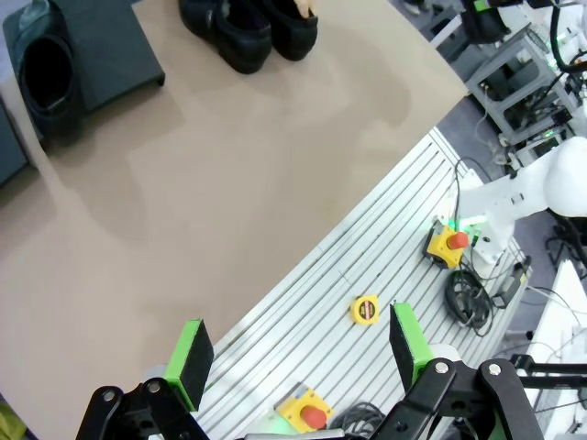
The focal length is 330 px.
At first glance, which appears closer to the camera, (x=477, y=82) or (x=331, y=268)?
(x=331, y=268)

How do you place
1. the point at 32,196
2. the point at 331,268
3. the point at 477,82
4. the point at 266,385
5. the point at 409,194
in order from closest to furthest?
the point at 32,196, the point at 266,385, the point at 331,268, the point at 409,194, the point at 477,82

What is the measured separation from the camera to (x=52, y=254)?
1.255ft

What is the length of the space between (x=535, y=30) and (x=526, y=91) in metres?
0.482

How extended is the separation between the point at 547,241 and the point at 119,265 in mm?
2894

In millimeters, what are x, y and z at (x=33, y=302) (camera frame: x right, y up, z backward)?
(-368, -108, -357)

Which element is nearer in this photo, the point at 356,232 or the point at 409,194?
the point at 356,232

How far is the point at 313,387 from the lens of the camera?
0.604m

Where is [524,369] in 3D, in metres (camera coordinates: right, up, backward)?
(0.608, -0.383, -0.676)

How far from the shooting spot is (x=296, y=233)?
51.5cm

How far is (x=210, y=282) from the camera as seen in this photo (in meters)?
0.454

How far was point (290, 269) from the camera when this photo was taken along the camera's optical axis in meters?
0.498

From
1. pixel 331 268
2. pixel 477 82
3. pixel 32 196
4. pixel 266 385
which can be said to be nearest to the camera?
pixel 32 196

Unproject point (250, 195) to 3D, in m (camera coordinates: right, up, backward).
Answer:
(-0.068, 0.046, -0.504)

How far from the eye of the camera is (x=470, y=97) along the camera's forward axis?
2.265m

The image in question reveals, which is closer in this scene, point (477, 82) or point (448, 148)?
point (448, 148)

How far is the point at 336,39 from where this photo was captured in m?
0.649

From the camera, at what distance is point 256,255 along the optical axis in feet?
1.593

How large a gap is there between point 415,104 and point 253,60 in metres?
0.382

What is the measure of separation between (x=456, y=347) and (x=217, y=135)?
2.405 ft

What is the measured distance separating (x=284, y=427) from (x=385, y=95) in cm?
70.6

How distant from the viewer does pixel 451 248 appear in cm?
70.6

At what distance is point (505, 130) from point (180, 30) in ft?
8.162
